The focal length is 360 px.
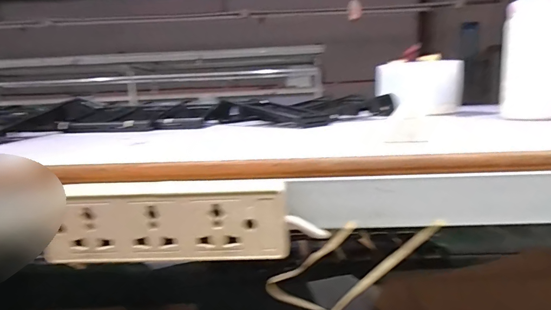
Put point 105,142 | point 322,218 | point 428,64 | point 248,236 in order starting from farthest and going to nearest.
point 428,64, point 105,142, point 322,218, point 248,236

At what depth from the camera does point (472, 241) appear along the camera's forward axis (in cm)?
125.7

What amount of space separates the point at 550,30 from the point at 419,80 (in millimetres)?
254

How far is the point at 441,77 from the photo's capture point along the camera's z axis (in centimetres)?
73.5

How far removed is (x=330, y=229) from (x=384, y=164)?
0.065 m

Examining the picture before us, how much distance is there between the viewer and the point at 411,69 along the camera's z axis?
747mm

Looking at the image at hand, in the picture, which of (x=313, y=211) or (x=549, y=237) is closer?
(x=313, y=211)

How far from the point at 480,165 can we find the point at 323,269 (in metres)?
0.847

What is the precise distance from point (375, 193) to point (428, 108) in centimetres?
54.7

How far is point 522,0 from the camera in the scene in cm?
51.9

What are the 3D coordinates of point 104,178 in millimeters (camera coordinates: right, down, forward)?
(-131, 18, 272)

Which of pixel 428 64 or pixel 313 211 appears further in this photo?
pixel 428 64

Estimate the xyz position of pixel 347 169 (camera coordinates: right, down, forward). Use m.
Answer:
(0.054, 0.011, 0.269)

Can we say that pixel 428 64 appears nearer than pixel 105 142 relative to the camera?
No

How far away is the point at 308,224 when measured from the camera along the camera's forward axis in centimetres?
26.9

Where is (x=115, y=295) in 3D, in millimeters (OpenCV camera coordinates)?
(-495, 433, 1103)

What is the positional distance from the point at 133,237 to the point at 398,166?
200 mm

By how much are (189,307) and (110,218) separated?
0.720 m

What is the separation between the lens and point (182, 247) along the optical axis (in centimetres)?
25.0

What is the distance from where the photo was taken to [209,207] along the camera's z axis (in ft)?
0.796

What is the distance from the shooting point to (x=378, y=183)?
273mm

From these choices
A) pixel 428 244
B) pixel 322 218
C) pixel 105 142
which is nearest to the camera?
pixel 322 218

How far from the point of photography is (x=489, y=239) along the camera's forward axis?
1.245 meters
